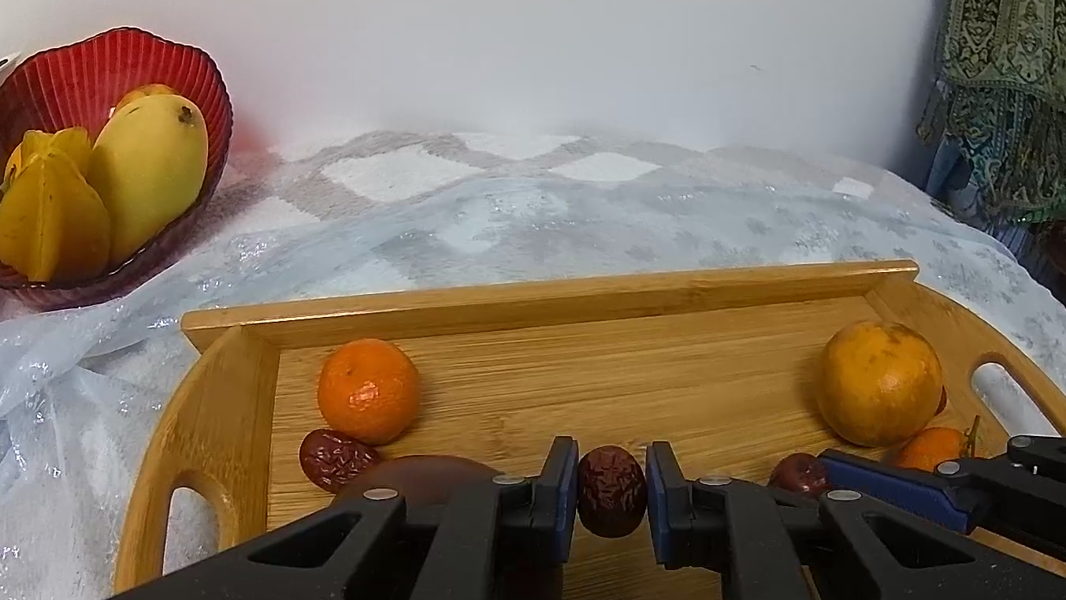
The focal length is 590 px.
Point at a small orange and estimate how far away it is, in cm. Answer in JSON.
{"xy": [930, 446], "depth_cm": 19.4}
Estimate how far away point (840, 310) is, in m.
0.300
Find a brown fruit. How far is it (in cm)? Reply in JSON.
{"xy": [430, 478], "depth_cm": 13.6}
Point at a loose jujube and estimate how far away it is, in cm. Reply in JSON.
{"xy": [334, 459], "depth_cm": 16.5}
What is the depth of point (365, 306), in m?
0.223
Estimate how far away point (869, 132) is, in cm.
64.6
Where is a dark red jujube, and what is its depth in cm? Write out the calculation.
Position in the image: (611, 500)
Edge pixels: (610, 444), (613, 538)
Size in pixels = √((613 - 610)² + (538 - 444)²) = 94 px
Real size ≈ 2.2 cm
Depth = focal length × real size / size in pixels = 590 × 2.2 / 94 = 13.8 cm
